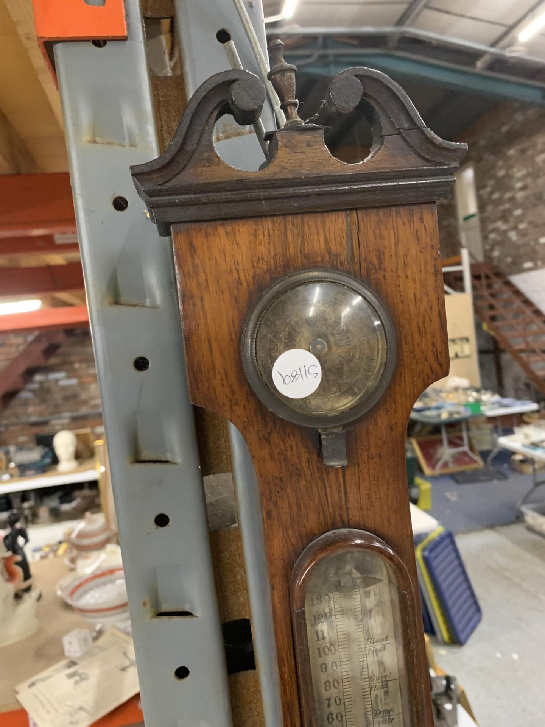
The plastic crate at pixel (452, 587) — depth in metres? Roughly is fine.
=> approximately 2.84 m
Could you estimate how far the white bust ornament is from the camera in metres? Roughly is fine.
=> approximately 3.89 m
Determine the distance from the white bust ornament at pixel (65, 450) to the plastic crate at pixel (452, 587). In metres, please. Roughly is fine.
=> approximately 2.47 m
